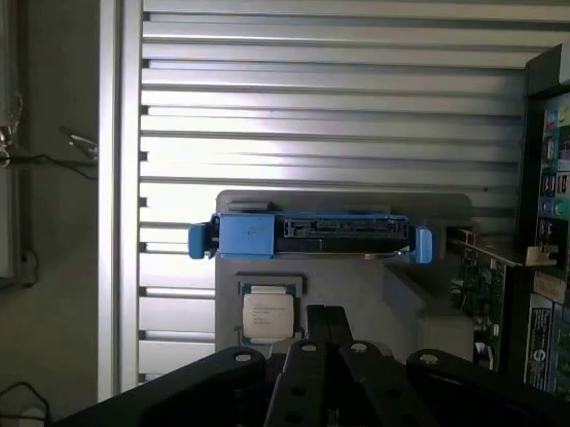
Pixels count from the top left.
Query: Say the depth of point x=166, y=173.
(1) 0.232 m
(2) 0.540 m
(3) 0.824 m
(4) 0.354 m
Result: (4)
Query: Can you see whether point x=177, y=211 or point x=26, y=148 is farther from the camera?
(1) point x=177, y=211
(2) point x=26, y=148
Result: (2)
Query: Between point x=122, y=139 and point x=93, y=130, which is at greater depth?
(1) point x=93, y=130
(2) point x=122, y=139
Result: (1)
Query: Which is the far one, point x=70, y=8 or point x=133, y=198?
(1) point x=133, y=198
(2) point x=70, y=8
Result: (2)
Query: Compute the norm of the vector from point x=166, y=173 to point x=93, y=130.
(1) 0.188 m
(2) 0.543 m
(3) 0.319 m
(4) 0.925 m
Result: (4)
